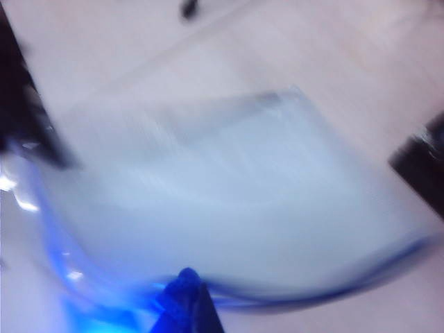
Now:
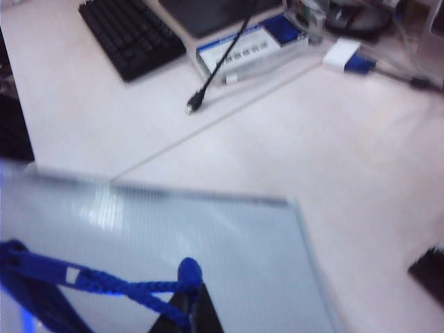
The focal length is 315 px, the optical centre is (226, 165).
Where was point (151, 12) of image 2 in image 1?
out of view
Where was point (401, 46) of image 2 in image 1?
out of view
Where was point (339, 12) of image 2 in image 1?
out of view
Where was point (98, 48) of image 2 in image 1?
out of view
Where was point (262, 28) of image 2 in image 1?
out of view
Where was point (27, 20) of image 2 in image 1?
out of view
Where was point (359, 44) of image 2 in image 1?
out of view
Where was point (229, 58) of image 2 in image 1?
out of view
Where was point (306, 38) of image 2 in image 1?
out of view
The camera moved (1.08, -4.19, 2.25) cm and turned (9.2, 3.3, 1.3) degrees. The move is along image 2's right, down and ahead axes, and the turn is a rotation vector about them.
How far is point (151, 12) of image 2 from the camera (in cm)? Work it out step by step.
Match in image 1: out of view, so can't triangulate
Depth by eye: about 66.1 cm
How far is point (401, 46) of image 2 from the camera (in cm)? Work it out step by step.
Match in image 1: out of view, so can't triangulate
Depth by eye: about 51.6 cm
